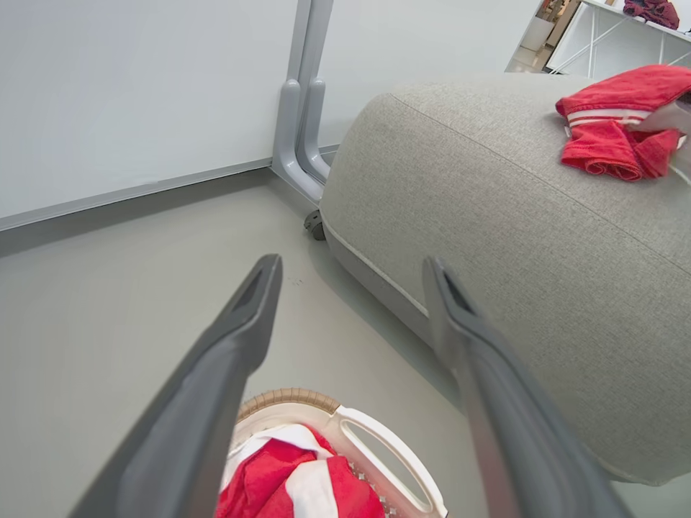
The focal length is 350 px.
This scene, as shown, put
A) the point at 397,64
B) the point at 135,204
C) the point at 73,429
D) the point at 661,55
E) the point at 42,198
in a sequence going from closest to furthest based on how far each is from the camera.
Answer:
the point at 73,429 < the point at 42,198 < the point at 135,204 < the point at 397,64 < the point at 661,55

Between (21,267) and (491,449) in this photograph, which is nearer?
(491,449)

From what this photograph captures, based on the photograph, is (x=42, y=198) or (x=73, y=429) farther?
(x=42, y=198)

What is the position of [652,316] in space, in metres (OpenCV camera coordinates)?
(0.277, 0.053, 0.312)

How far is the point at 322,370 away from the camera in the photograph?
498 millimetres

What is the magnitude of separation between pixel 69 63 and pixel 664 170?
2.124ft

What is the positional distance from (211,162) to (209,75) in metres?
0.152

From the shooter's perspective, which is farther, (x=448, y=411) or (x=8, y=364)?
(x=448, y=411)

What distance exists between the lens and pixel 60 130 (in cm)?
41.8

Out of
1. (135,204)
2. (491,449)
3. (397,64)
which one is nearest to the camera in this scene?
(491,449)

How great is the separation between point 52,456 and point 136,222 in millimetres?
364

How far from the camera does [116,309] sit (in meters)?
0.470

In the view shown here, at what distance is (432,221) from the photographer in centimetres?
41.1

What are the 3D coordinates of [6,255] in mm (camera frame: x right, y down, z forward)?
(-482, -4, 476)

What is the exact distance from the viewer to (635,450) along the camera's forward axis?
355mm

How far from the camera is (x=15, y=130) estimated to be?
1.259 ft

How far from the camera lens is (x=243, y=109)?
59.5 cm

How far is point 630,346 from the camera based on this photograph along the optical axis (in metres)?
0.325

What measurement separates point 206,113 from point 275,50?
0.513 ft

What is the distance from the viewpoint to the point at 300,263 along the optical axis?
63.1cm

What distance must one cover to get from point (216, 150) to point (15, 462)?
49.1 centimetres

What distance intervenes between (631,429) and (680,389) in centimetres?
6.7

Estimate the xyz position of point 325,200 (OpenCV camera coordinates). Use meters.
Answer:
(-0.030, -0.092, 0.542)
